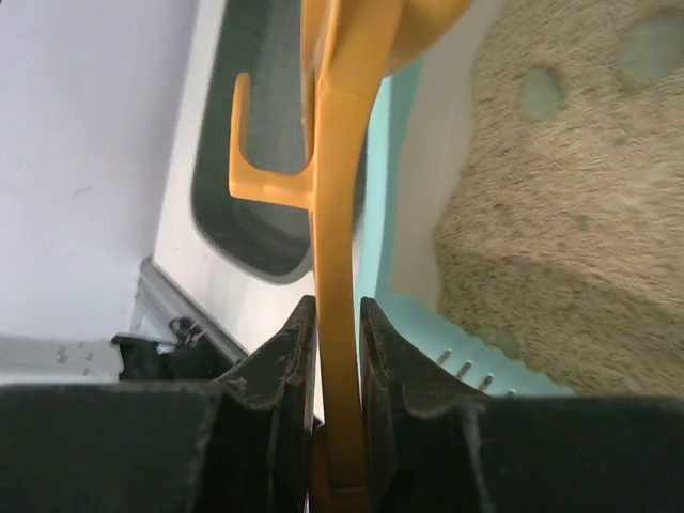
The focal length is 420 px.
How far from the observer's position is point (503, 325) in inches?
11.18

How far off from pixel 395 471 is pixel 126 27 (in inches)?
30.96

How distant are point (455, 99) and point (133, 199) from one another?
2.149ft

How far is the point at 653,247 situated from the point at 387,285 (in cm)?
15.5

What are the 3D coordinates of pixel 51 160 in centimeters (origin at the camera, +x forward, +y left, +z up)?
(64.7, 46.0, 15.0)

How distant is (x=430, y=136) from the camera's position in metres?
0.28

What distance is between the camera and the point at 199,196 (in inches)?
20.73

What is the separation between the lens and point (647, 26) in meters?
0.23

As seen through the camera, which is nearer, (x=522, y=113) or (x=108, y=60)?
(x=522, y=113)

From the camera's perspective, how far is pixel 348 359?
0.10 metres

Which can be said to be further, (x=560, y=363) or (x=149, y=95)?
(x=149, y=95)

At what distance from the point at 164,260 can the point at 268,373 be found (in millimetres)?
724

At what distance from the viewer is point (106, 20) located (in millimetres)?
626

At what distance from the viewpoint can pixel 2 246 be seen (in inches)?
25.45

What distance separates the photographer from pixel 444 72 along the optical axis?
268 millimetres

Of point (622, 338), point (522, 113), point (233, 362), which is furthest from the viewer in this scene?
point (233, 362)

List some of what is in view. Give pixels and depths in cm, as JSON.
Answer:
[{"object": "beige litter", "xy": [577, 214], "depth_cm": 26.6}]

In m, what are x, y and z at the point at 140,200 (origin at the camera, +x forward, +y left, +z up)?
(0.759, 0.375, 0.102)
